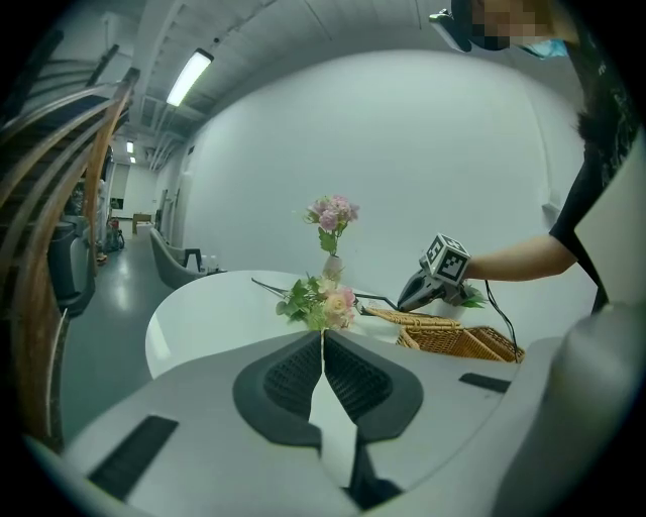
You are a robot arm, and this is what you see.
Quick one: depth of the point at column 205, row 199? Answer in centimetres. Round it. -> 135 cm, roughly.
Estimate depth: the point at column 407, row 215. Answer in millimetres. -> Looks like 529 mm.
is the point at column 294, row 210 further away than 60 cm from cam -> yep
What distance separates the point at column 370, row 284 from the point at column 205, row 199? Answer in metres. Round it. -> Estimated: 1.79 m.
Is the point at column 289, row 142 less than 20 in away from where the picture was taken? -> nope
